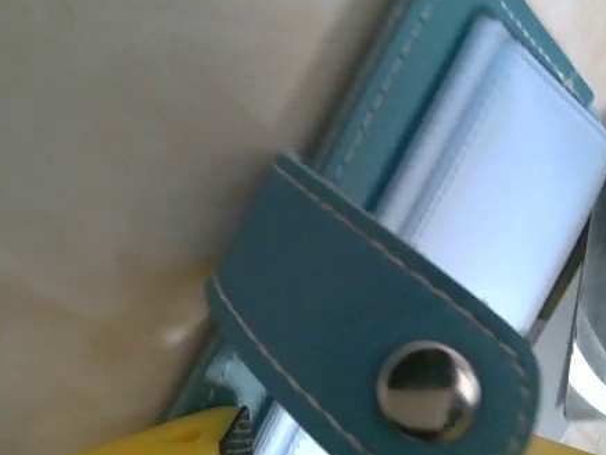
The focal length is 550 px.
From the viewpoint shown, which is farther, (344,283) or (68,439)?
(68,439)

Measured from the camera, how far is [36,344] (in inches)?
2.90

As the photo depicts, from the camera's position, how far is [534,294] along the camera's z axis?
0.11m

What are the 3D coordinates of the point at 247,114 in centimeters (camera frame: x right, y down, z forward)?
(-0.8, -1.6, 7.8)

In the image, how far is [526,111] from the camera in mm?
91

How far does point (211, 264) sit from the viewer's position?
0.09 m

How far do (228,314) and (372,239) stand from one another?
2.2 centimetres

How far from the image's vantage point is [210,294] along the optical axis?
0.08m

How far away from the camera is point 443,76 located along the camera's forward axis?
0.271ft

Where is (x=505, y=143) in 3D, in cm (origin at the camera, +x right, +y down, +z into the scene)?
(3.4, -1.4, 9.1)

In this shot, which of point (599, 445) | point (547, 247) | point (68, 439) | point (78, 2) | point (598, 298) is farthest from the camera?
point (599, 445)

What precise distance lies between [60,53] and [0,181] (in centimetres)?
1.6

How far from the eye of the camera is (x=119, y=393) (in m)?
0.08

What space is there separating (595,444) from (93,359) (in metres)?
0.27

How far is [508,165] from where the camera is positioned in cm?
9.3

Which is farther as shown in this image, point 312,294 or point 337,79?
point 337,79

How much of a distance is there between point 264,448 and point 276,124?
5.5cm

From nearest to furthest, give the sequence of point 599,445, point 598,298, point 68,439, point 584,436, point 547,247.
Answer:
point 68,439 → point 547,247 → point 598,298 → point 584,436 → point 599,445

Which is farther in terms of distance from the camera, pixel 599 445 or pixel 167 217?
pixel 599 445

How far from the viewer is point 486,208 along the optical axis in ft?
0.31

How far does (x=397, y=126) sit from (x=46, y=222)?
0.05 m

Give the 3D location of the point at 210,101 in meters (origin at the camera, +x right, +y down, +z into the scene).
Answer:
(-0.012, -0.017, 0.074)
